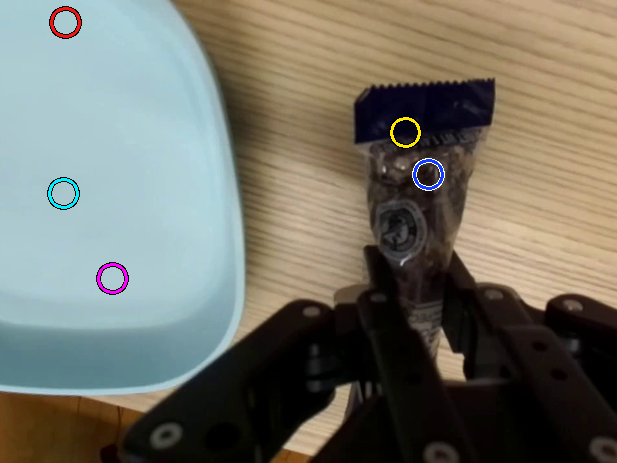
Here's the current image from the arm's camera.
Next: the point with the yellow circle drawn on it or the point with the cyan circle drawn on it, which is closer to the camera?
The point with the yellow circle drawn on it
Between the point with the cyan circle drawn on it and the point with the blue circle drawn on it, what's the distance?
16.2 cm
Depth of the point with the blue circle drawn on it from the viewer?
13.9 cm
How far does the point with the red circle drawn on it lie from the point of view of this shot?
18.1 cm
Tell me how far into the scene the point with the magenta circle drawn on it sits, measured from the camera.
22.8 cm
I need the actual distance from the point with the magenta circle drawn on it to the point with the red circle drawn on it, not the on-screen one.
11.2 cm
